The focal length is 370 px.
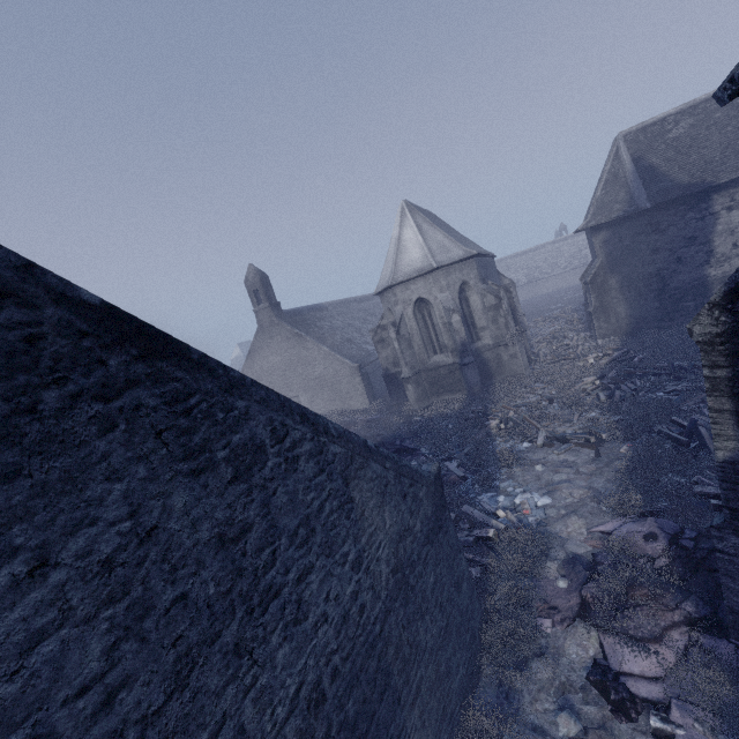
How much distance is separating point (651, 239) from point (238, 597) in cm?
2535

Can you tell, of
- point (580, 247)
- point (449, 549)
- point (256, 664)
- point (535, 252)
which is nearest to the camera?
point (256, 664)

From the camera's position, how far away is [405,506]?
17.9 feet

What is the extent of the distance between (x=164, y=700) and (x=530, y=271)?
77.9 meters

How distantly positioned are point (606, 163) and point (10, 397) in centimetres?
2892

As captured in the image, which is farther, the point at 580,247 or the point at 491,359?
the point at 580,247

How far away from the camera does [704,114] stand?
1978cm

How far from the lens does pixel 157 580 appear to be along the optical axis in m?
2.50

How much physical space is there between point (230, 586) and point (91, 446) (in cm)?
151

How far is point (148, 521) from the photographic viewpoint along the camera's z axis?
2533 millimetres

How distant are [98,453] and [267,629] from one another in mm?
2018

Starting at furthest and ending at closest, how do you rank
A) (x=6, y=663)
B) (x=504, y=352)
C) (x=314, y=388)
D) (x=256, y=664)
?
1. (x=314, y=388)
2. (x=504, y=352)
3. (x=256, y=664)
4. (x=6, y=663)

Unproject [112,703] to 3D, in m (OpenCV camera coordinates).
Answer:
(-1.51, 1.96, 2.17)

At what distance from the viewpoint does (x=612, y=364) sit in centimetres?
1845

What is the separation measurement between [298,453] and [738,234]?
25.5m

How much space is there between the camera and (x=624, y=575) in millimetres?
6789

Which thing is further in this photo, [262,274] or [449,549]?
[262,274]

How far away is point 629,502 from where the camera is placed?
8.39 metres

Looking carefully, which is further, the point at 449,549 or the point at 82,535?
the point at 449,549

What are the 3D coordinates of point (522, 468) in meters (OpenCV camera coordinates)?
(4.96, 3.20, 11.98)

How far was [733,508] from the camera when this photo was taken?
454cm

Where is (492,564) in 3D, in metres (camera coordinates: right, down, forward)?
(2.67, 4.22, 8.01)

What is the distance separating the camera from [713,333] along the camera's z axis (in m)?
4.11
